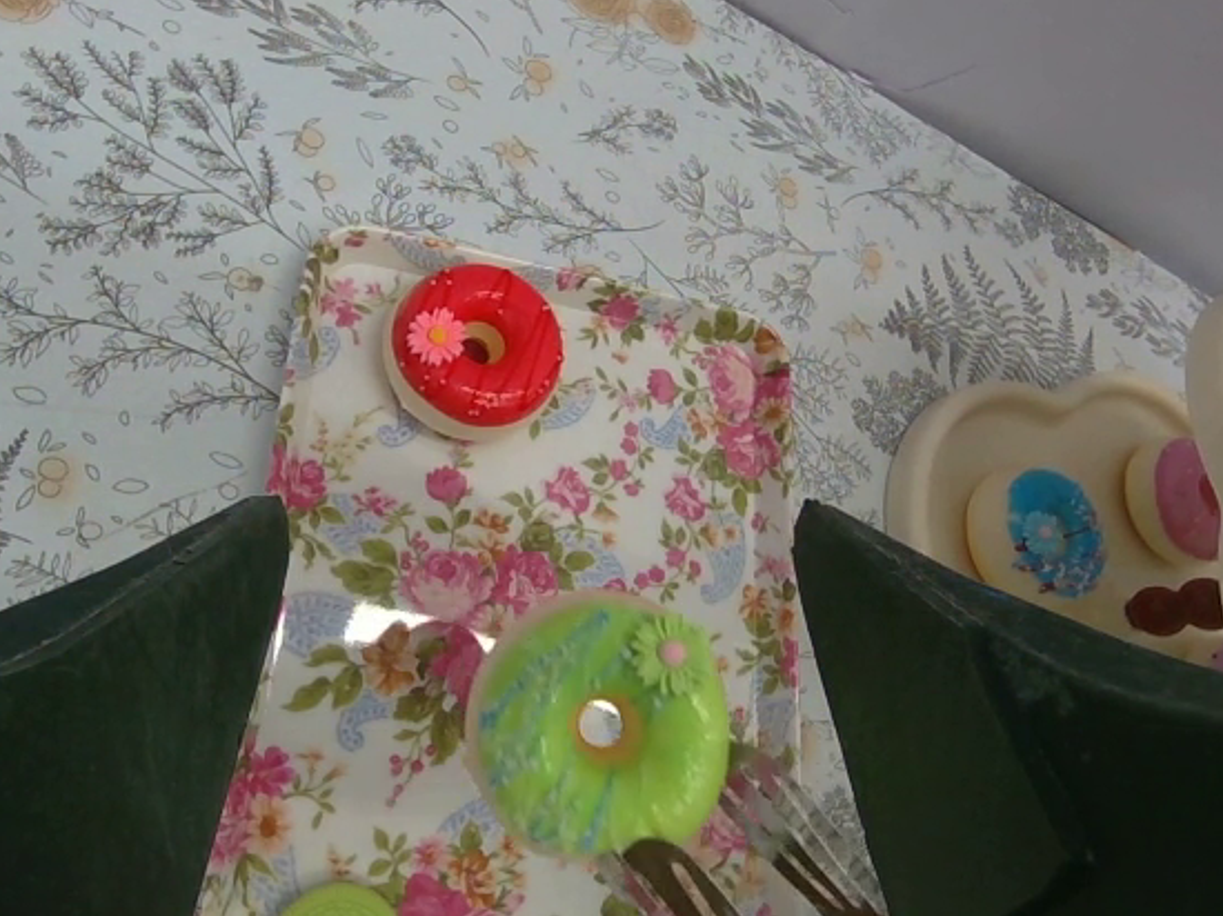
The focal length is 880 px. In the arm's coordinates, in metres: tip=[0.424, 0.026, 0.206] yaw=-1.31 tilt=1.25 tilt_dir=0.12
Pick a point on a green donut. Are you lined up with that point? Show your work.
Green donut: at (579, 799)
Where the gripper would land if lowered vertically: (352, 629)
Error right in the picture ~ 0.034 m
Error up in the picture ~ -0.048 m
Picture right, in the arm's axes = (cos(yaw), sin(yaw)) = (cos(-1.31), sin(-1.31)) = (0.258, -0.966)
Picture up, in the arm's axes = (-sin(yaw), cos(yaw)) = (0.966, 0.258)
Move = error right * picture right + error up * picture up = 0.034 * (0.258, -0.966) + (-0.048) * (0.966, 0.258) = (-0.038, -0.045) m
New position = tip + move = (0.424, 0.026) + (-0.038, -0.045) = (0.386, -0.019) m
Length of the move = sqrt((-0.038)**2 + (-0.045)**2) = 0.059 m
Lined up (within 0.02 m)? 0.059 >= 0.02, so no
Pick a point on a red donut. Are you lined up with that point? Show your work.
Red donut: at (474, 336)
Where the gripper would land if lowered vertically: (352, 629)
Error right in the picture ~ 0.031 m
Error up in the picture ~ 0.105 m
Picture right, in the arm's axes = (cos(yaw), sin(yaw)) = (cos(-1.31), sin(-1.31)) = (0.258, -0.966)
Picture up, in the arm's axes = (-sin(yaw), cos(yaw)) = (0.966, 0.258)
Move = error right * picture right + error up * picture up = 0.031 * (0.258, -0.966) + 0.105 * (0.966, 0.258) = (0.109, -0.003) m
New position = tip + move = (0.424, 0.026) + (0.109, -0.003) = (0.533, 0.023) m
Length of the move = sqrt(0.109**2 + (-0.003)**2) = 0.109 m
Lined up (within 0.02 m)? 0.109 >= 0.02, so no
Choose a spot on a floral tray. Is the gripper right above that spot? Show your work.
Floral tray: at (648, 481)
Where the gripper would land if lowered vertically: (352, 629)
Error right in the picture ~ 0.117 m
Error up in the picture ~ 0.065 m
Picture right, in the arm's axes = (cos(yaw), sin(yaw)) = (cos(-1.31), sin(-1.31)) = (0.258, -0.966)
Picture up, in the arm's axes = (-sin(yaw), cos(yaw)) = (0.966, 0.258)
Move = error right * picture right + error up * picture up = 0.117 * (0.258, -0.966) + 0.065 * (0.966, 0.258) = (0.093, -0.096) m
New position = tip + move = (0.424, 0.026) + (0.093, -0.096) = (0.517, -0.070) m
Length of the move = sqrt(0.093**2 + (-0.096)**2) = 0.134 m
Lined up (within 0.02 m)? 0.134 >= 0.02, so no
